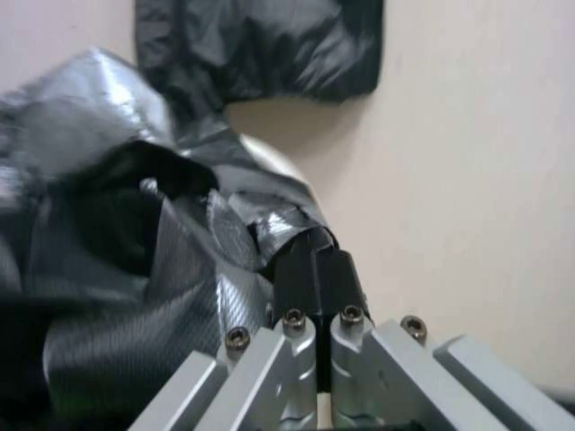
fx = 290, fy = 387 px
Question: Is it the case that the spot at pixel 197,99 is closer to the camera than the spot at pixel 239,121? Reply YES or NO.
Answer: YES

Question: At what distance from the camera does the spot at pixel 533,375 appear in metres? No need to be exact.
Answer: ~0.52 metres

Question: Measure how far the spot at pixel 533,375 and the spot at pixel 239,121 are from each other. [metres] No need to be exact.
Answer: ~0.62 metres

